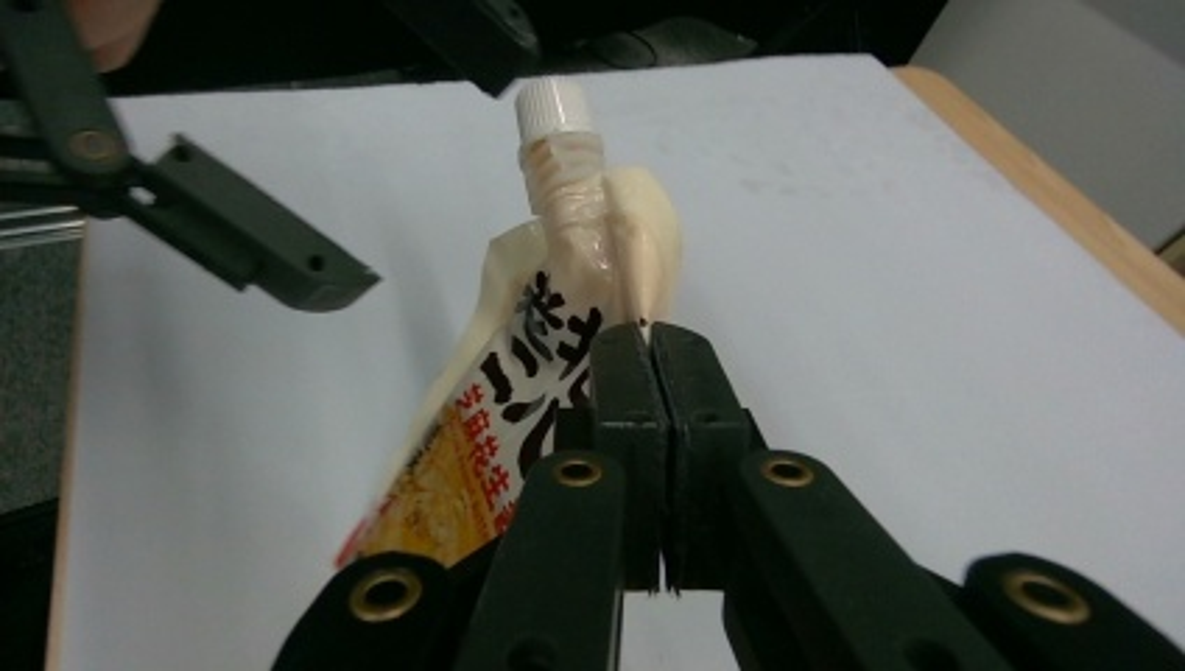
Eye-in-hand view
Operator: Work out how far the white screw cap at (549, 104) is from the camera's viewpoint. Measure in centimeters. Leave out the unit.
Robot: 11.8
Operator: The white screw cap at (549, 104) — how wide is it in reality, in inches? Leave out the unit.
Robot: 0.5
